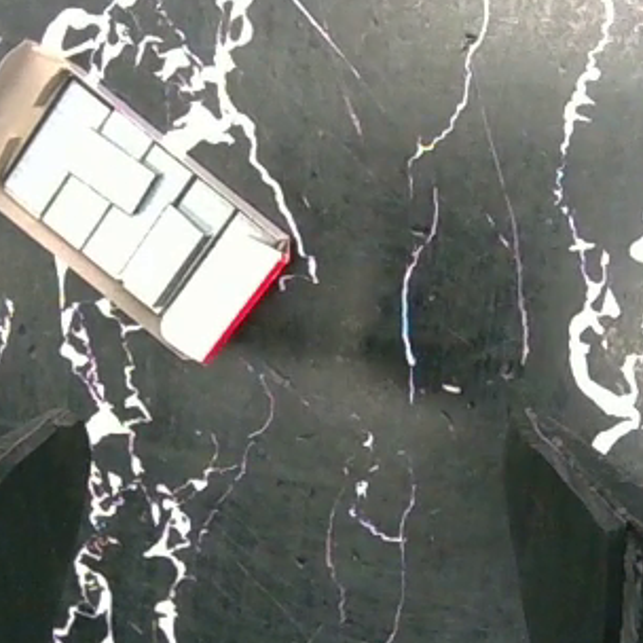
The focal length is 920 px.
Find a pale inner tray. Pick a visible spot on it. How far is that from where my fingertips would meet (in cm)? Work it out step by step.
Where the fingertips would meet: pixel (289, 435), depth ≈ 14.9 cm
Pale inner tray: pixel (115, 223), depth ≈ 22.8 cm
Forward = object depth − fingertip depth = 22.8 − 14.9 = 7.9 cm
Right of the fingertips ≈ -4.7 cm
Down from the fingertips ≈ -4.3 cm
Total distance = √(forward² + right² + down²) = √(7.9² + (-4.7)² + (-4.3)²) = 10.1 cm
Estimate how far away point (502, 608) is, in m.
0.243
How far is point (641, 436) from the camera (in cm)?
22.6
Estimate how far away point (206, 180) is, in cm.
22.4
